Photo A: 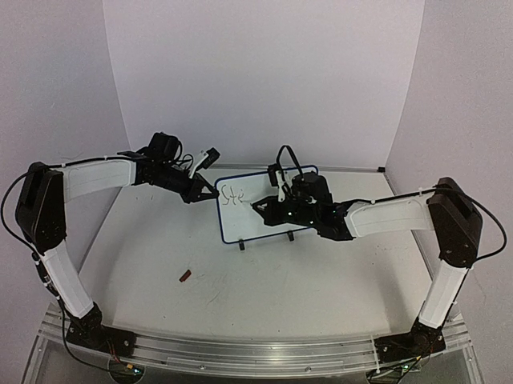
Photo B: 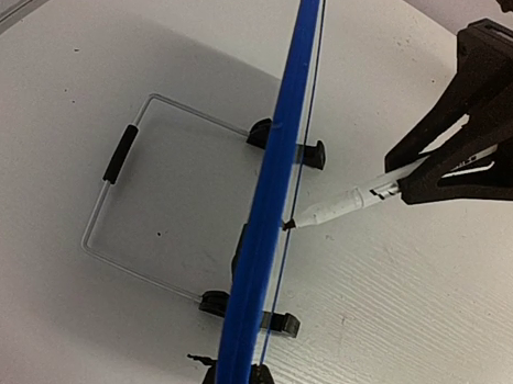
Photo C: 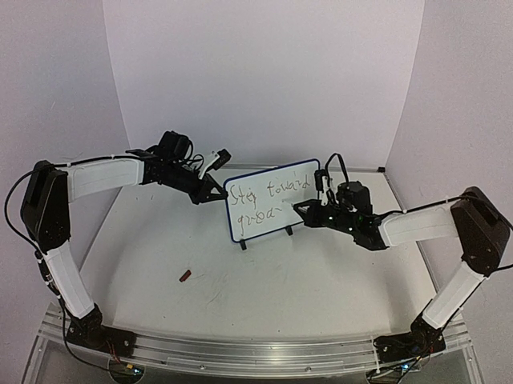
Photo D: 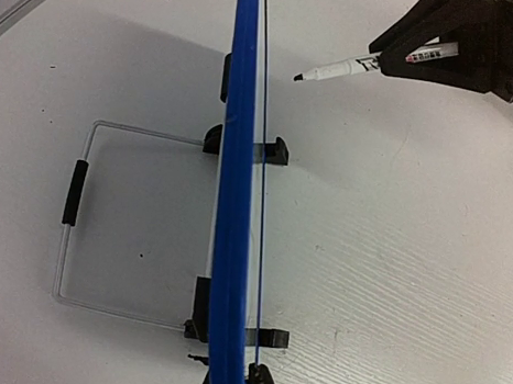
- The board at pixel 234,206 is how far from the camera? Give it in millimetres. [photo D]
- 64 millimetres
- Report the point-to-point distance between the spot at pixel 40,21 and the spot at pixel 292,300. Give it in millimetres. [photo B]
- 406 millimetres
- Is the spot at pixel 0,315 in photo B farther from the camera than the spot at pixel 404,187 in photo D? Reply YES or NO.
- NO
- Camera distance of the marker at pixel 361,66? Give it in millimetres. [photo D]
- 203 millimetres
